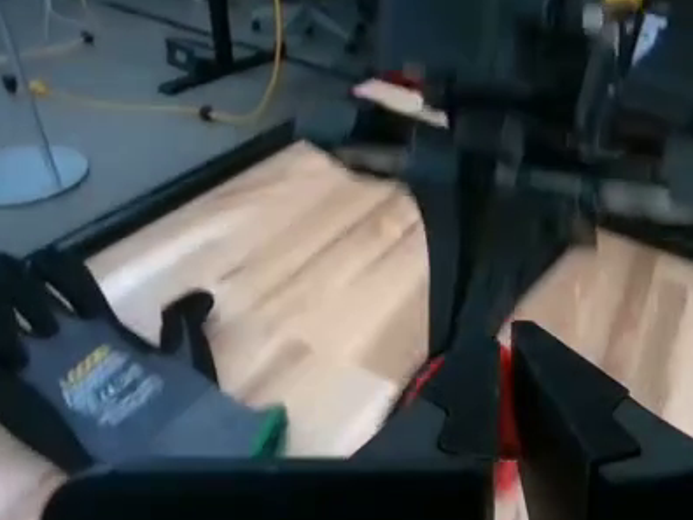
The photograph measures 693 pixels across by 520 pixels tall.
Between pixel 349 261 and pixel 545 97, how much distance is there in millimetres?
321

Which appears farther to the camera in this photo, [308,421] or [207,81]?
[207,81]

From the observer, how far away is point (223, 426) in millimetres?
334

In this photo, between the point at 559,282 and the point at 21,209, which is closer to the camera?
the point at 559,282

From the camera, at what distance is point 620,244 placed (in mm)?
512

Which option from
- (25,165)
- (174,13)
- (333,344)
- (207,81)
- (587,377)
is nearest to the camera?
(587,377)

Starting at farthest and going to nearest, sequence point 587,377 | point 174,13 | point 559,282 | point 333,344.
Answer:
1. point 174,13
2. point 559,282
3. point 333,344
4. point 587,377

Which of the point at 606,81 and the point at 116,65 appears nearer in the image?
the point at 606,81

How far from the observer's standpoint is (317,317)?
0.434 m

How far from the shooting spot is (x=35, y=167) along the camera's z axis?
2.177 metres

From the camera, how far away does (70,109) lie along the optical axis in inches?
102.91

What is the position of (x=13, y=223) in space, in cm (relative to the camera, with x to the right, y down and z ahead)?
(-102.1, -11.6, 193.4)

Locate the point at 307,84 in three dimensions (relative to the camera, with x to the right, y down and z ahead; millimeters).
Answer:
(-187, -888, 2923)

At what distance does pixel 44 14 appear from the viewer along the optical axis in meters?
3.579

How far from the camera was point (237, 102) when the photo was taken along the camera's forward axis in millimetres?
2728

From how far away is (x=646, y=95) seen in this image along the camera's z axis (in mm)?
438

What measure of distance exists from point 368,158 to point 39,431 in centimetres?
23.2

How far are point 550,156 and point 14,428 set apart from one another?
0.308 metres

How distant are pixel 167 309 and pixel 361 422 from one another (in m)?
0.153

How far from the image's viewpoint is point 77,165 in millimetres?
2214

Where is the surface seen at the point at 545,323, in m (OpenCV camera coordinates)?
(0.156, 0.050, 0.427)

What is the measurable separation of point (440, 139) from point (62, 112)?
2.728 meters

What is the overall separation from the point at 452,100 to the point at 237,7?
3878 mm
